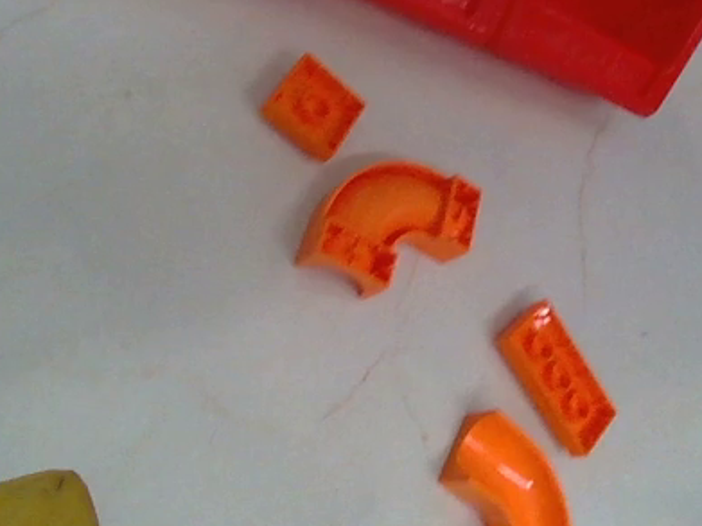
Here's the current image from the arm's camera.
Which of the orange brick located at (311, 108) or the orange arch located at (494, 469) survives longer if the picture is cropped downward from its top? the orange arch
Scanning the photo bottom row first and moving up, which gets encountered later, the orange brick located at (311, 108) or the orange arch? the orange brick
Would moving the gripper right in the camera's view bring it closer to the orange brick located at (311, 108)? no
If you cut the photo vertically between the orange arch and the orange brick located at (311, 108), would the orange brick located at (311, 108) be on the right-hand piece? no
